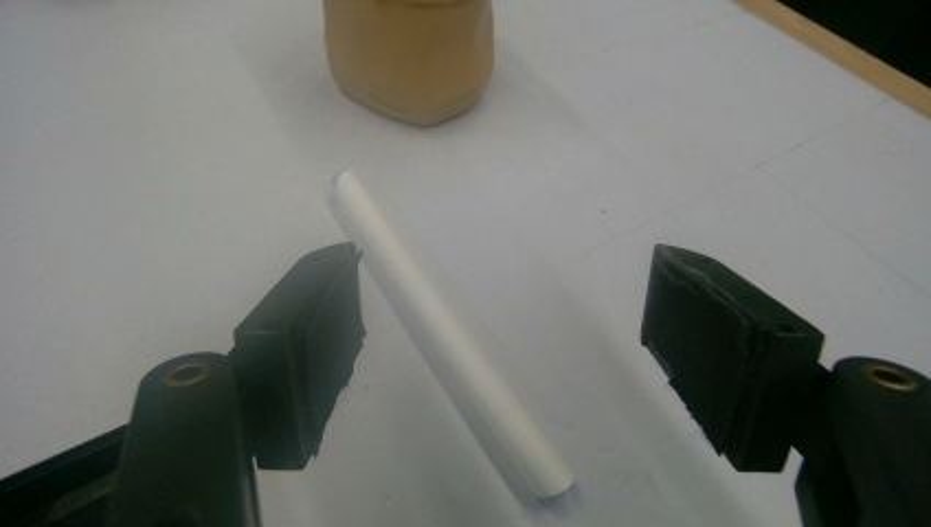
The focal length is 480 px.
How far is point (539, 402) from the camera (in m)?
0.16
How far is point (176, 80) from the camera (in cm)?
23.6
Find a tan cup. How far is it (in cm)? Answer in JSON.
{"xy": [409, 47], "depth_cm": 20.3}
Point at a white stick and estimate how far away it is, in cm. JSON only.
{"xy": [506, 431], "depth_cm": 14.3}
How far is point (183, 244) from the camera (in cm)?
17.9
